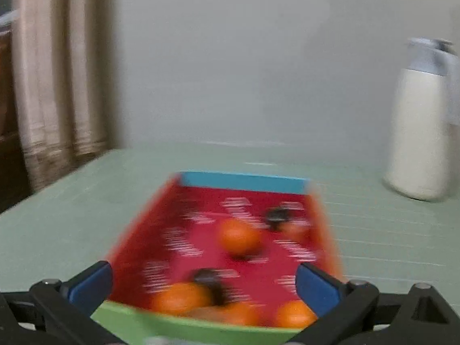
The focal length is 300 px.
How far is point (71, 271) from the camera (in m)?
0.282
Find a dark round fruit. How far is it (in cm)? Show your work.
Position in the image: (208, 277)
Endpoints: (198, 269), (227, 300)
Size in pixels = √((227 − 198)² + (300 − 269)²) = 42 px
Actual size ≈ 3.4 cm
Distance = focal length × actual size ÷ size in pixels = 300 × 3.4 ÷ 42 = 24.3 cm
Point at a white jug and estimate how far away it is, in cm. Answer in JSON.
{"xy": [427, 105], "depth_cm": 35.6}
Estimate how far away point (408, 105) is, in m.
0.388
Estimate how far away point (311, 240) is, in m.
0.301
